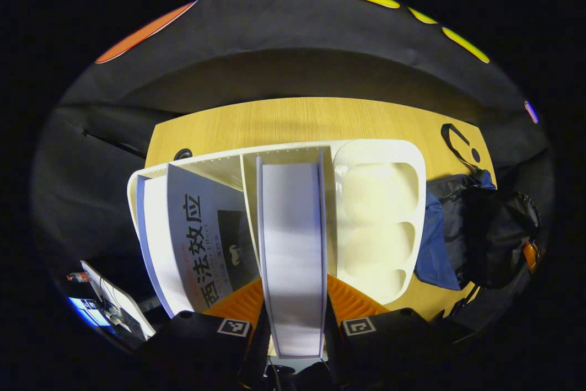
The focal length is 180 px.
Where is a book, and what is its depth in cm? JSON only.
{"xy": [291, 237], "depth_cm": 10.3}
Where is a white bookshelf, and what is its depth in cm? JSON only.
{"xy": [378, 165], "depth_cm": 15.4}
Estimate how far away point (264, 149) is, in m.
0.14
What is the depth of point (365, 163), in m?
0.15
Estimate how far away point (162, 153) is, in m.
0.32
